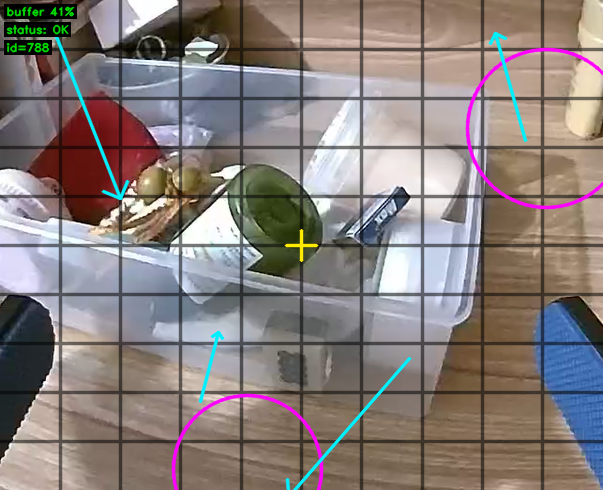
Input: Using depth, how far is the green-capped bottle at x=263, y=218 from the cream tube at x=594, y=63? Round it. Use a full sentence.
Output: The real-world distance between the green-capped bottle at x=263, y=218 and the cream tube at x=594, y=63 is approximately 10 in.
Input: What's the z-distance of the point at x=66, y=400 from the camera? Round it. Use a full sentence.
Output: The camera sees the point at x=66, y=400 at a depth of 10 in.
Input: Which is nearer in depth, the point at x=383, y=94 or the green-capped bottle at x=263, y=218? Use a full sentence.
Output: Comparing how far the point at x=383, y=94 and the green-capped bottle at x=263, y=218 are from the camera, the nearer is the green-capped bottle at x=263, y=218.
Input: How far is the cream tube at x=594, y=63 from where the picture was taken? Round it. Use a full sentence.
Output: The cream tube at x=594, y=63 has a depth from the camera of 13 in.
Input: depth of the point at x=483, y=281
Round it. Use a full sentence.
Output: The point at x=483, y=281 has a depth from the camera of 11 in.
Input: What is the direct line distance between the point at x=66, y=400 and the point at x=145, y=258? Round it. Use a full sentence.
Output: Measured in 3D, the distance from the point at x=66, y=400 to the point at x=145, y=258 is 4 in.
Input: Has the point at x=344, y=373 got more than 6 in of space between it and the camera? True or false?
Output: true
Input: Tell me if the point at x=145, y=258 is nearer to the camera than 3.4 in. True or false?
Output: false
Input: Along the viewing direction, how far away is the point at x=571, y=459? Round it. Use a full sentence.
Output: Seen from the camera, the point at x=571, y=459 lies at a depth of 8 in.
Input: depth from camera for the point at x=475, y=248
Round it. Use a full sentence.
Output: The point at x=475, y=248 appears at a camera distance of 8 in.
